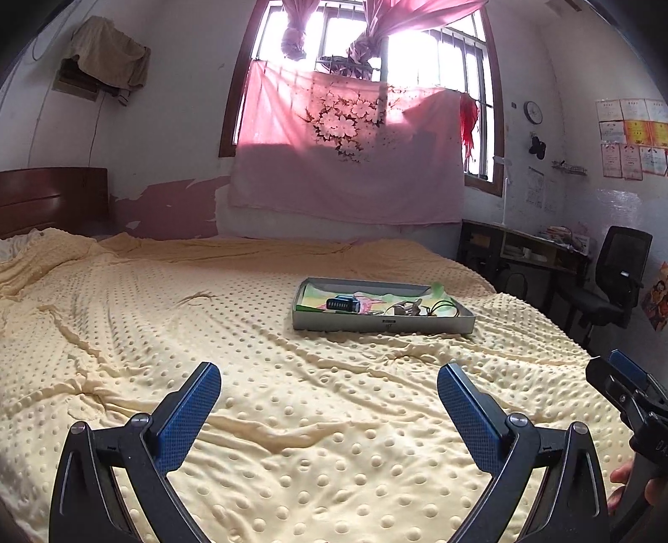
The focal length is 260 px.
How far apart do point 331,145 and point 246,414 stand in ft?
4.526

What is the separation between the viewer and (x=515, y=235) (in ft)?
3.693

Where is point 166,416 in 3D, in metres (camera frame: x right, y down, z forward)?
(-0.055, 0.047, 0.062)

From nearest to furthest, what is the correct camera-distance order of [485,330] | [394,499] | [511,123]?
[394,499] < [485,330] < [511,123]

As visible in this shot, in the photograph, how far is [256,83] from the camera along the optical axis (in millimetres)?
1192

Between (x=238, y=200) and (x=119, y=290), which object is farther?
(x=238, y=200)

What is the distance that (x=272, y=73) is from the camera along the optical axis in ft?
3.889

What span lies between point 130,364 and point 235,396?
0.166 m

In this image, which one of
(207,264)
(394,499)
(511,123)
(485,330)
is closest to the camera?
(394,499)

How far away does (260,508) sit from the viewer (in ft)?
0.398

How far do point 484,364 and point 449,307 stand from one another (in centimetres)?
22.6

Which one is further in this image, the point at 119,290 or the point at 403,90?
the point at 403,90

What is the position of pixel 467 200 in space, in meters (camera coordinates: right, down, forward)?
(0.824, -0.450, 1.419)

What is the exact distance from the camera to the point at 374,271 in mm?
1033

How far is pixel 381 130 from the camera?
4.267ft

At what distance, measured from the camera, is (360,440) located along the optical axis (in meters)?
0.193

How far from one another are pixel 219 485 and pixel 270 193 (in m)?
1.365

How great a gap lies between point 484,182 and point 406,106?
2.245 feet

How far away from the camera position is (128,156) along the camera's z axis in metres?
1.174

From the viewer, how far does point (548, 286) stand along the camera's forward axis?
1.578m

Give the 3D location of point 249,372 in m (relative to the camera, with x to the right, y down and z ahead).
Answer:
(-0.101, 0.119, 0.280)

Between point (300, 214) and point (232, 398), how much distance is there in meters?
1.243

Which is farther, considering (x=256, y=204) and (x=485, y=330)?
(x=256, y=204)
